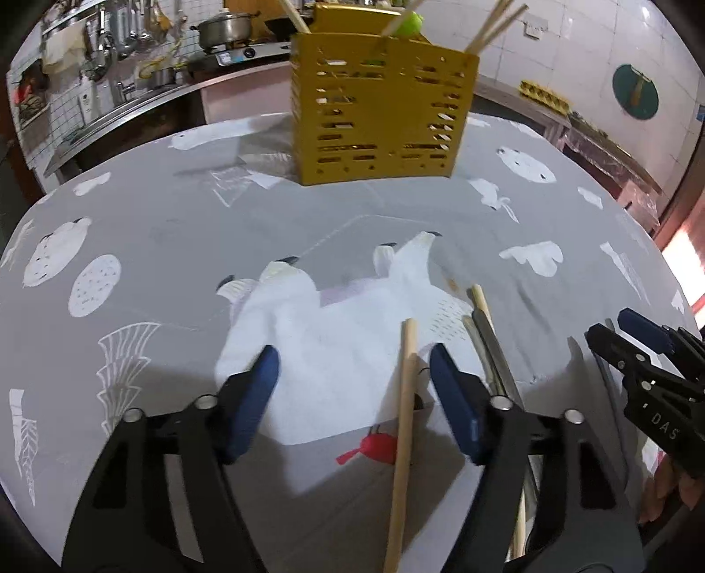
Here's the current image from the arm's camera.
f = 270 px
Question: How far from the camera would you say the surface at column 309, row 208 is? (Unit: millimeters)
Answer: approximately 198 millimeters

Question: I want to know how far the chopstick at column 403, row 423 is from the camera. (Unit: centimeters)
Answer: approximately 10.9 centimeters

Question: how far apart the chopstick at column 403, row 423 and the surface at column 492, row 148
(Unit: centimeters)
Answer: approximately 36.3 centimeters

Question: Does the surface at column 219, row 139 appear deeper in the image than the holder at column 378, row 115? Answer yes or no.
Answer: yes

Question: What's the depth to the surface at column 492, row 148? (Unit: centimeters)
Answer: approximately 31.1 centimeters

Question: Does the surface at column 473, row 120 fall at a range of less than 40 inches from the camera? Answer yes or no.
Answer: yes

